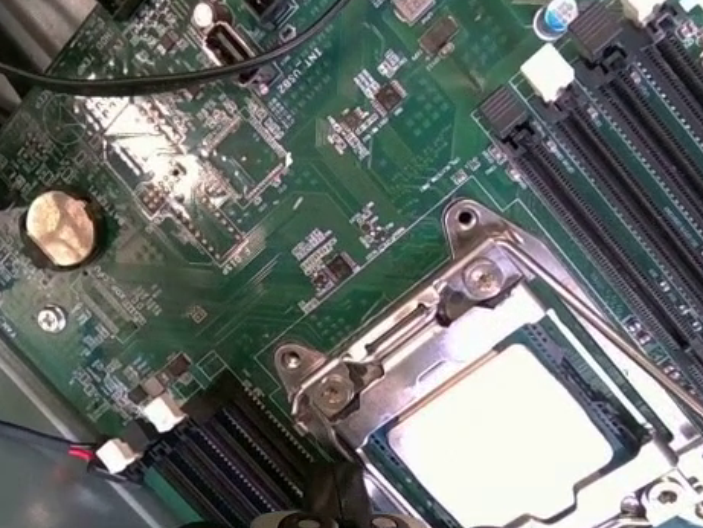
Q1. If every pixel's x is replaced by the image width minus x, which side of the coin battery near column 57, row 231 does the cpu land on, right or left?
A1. left

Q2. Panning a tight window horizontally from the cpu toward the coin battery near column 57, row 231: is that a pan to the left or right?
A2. left

